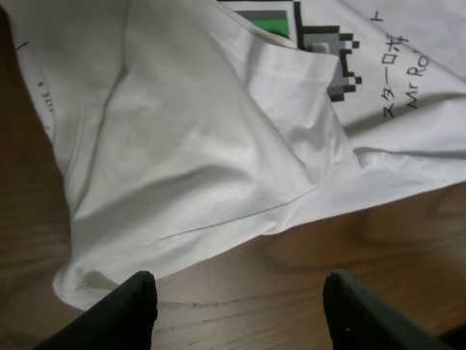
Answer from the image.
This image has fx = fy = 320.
> Ignoring left-right and up-down, how far ahead of the fingers along the gripper's pointing direction is the white cloth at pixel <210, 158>, in cm?
Approx. 14.3 cm
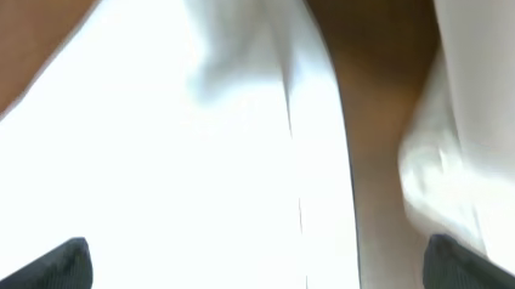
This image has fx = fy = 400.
> Ignoring left-right and up-down, how far ahead of the fingers along the gripper's pointing direction is the white cloth at pixel <164, 153>, in cm?
Approx. 7.9 cm
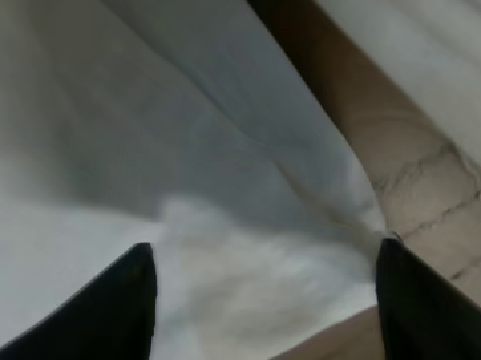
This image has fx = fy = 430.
> Ignoring left-right and up-down, how far ahead of the fingers along the gripper's pointing direction is the white cloth at pixel <49, 146>, in cm?
Approx. 2.0 cm
